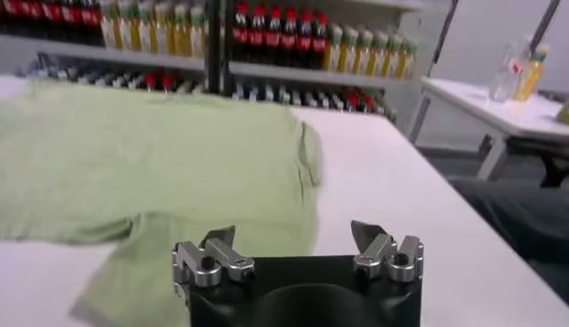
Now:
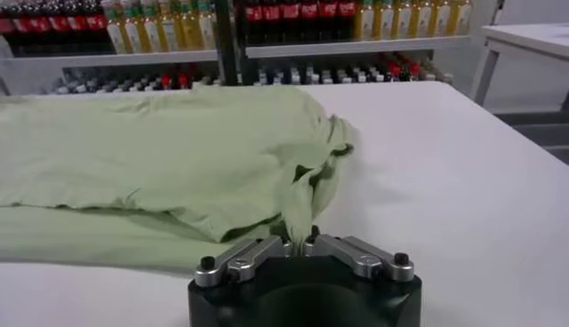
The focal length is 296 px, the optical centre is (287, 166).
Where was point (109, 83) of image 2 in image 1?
[90, 73]
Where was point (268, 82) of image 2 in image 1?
[244, 95]
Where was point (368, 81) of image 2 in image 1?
[330, 107]
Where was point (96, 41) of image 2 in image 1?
[86, 34]
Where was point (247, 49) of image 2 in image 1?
[230, 64]
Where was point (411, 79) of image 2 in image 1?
[365, 110]
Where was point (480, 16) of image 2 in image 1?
[421, 67]
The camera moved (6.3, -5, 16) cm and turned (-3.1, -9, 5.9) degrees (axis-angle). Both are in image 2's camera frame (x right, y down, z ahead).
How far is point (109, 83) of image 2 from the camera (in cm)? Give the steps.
Match in image 1: (90, 73)
Lens distortion: small
Without the rotation = (90, 73) rotated by (3.1, 9, -5.9) degrees = (140, 81)
Shift in x = 140 − 109 = 31 px
Pixels from centre = 140 − 287 = -147 px
Depth = (focal length × move right − pixels from centre × move ahead) ÷ shift = (296 × 6.3 − (-147) × 16) ÷ 31 = (1864.8 − (-2352)) ÷ 31 = 4216.8 ÷ 31 = 136.0 cm
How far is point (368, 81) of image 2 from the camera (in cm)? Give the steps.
Match in image 1: (330, 107)
Lens distortion: small
Without the rotation = (330, 107) rotated by (3.1, 9, -5.9) degrees = (372, 81)
Shift in x = 372 − 368 = 4 px, too small to triangulate
Depth ≈ 128.6 cm
